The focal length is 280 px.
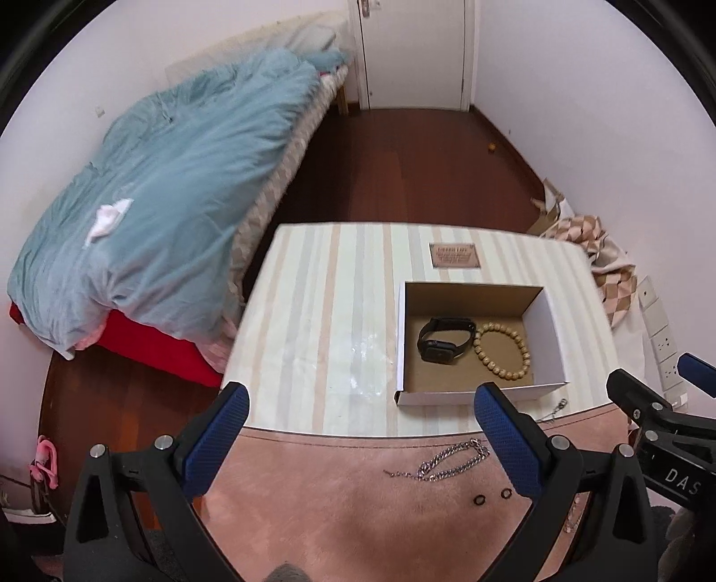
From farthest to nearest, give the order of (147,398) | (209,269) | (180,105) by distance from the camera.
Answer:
(180,105) > (147,398) > (209,269)

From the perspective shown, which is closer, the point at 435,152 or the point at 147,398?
the point at 147,398

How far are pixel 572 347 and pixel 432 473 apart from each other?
0.26 meters

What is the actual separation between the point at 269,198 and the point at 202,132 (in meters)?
0.29

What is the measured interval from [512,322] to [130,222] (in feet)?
1.86

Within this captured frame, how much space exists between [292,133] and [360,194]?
579 millimetres

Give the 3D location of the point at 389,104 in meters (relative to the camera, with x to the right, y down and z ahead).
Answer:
(0.250, -1.656, 1.844)

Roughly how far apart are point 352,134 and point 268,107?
1.20 m

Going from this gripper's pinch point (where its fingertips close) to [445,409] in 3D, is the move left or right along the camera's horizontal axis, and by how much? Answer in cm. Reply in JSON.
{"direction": "right", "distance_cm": 9.6}

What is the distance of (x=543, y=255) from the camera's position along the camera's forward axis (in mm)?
384

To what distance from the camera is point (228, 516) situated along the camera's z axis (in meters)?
0.23

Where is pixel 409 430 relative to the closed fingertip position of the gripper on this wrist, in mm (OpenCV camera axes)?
(55, 104, 145)

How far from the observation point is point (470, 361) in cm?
30.8

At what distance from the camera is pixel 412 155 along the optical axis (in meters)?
1.38

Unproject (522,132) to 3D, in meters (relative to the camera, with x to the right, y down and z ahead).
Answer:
(0.937, -0.990, 1.155)

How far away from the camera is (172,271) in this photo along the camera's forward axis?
0.31m

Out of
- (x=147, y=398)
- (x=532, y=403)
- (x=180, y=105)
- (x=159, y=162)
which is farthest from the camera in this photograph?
(x=180, y=105)

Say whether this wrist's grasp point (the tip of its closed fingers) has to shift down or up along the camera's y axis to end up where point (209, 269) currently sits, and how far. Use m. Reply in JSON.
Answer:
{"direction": "up", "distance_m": 0.084}

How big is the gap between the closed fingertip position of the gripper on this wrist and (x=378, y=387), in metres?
0.19

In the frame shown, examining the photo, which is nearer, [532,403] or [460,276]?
[532,403]

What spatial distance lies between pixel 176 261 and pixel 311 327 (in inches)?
8.35

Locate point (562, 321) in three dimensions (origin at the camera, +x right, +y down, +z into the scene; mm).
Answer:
(294, 26, 321)

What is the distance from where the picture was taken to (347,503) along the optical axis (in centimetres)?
23.6

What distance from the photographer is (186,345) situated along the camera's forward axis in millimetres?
421

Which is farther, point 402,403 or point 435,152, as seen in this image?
point 435,152

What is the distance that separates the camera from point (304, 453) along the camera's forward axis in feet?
0.88

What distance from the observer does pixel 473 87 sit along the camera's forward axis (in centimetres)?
158.6
